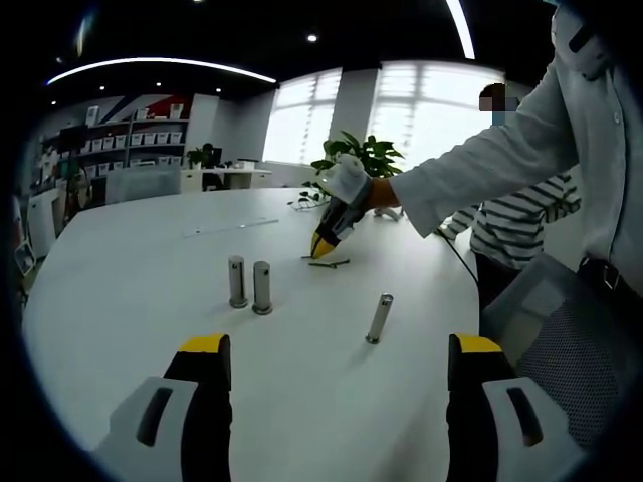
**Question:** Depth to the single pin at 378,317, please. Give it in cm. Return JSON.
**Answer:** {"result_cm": 21.9}

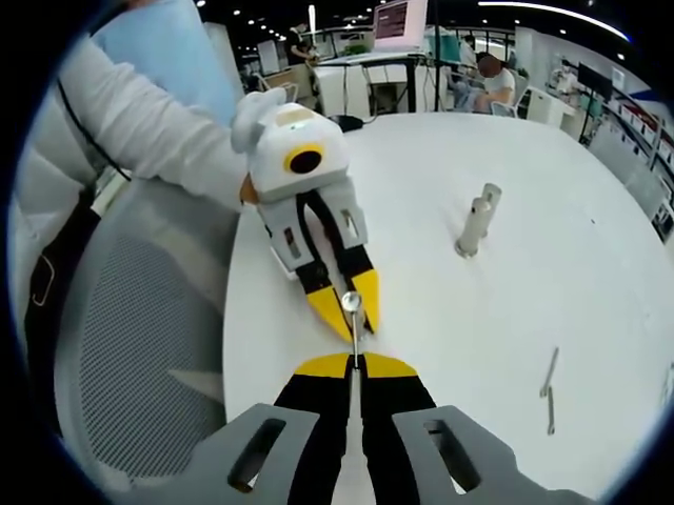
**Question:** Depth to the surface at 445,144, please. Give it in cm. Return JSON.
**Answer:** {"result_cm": 36.8}

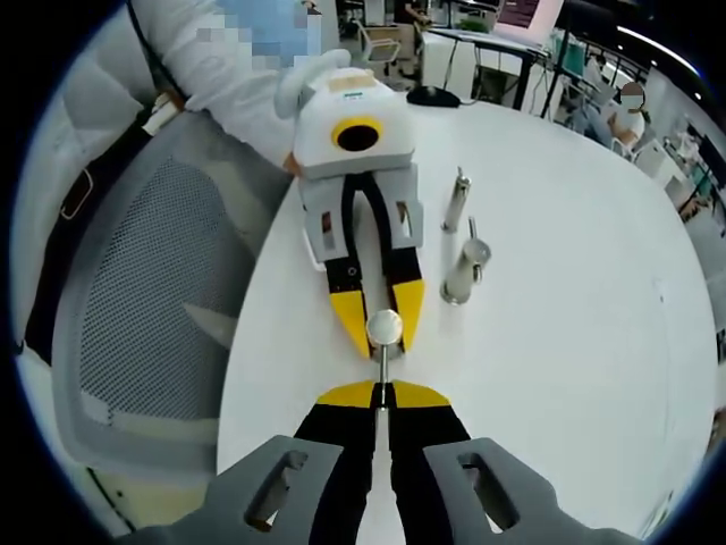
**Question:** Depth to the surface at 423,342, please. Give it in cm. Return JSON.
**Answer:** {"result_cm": 18.1}

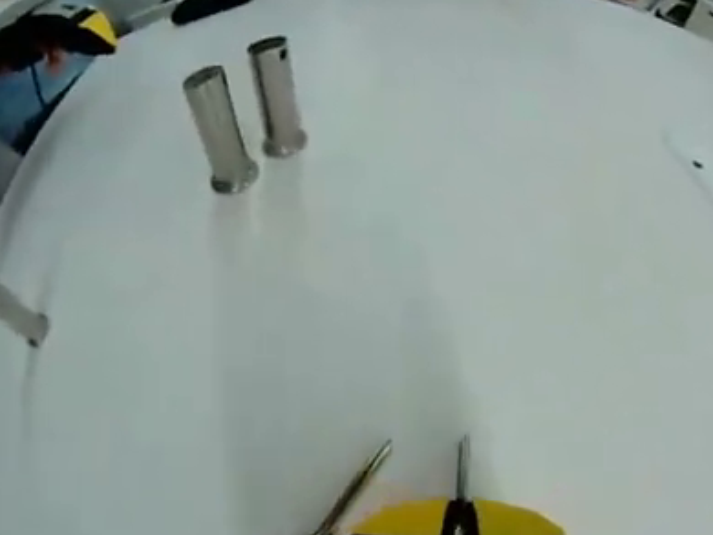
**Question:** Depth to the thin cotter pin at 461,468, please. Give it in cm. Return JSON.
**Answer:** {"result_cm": 11.5}

